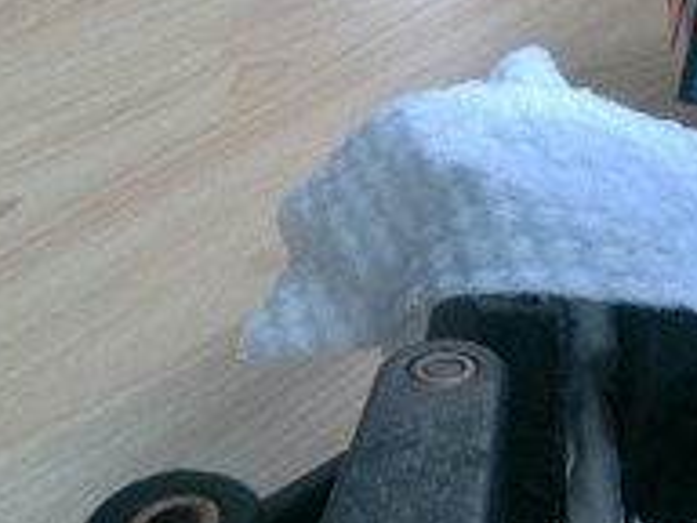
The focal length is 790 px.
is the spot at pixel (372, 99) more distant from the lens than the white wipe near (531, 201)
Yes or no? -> Yes
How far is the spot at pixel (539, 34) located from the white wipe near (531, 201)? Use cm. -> 18.7 centimetres
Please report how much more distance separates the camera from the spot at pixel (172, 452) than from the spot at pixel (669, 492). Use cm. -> 9.8 centimetres
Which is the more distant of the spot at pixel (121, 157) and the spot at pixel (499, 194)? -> The spot at pixel (121, 157)
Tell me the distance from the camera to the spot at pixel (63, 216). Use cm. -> 21.3 centimetres
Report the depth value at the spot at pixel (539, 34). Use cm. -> 25.6 centimetres
